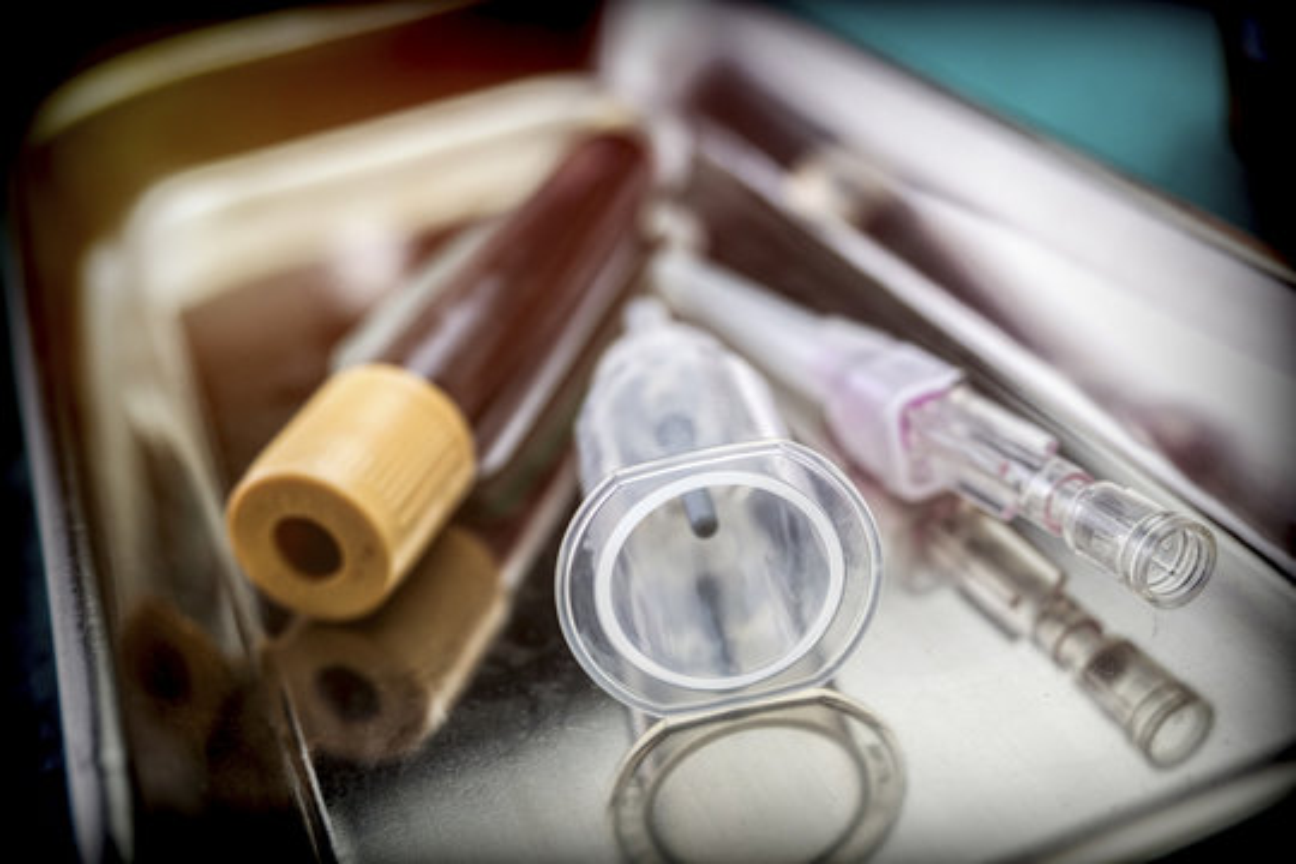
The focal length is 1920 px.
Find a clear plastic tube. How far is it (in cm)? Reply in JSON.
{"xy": [942, 433], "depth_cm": 16.3}
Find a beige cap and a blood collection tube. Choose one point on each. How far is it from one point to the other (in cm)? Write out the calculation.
Beige cap: pixel (351, 493), depth ≈ 15.2 cm
Blood collection tube: pixel (438, 394), depth ≈ 16.7 cm
Gap across the image ≈ 1.0 cm
Depth gap = 16.7 - 15.2 = 1.5 cm
Distance = √(gap across the image² + depth gap²) = √(1.0² + 1.5²) = 1.8 cm
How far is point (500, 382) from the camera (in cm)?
17.5
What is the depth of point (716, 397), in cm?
16.2
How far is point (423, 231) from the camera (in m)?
0.213
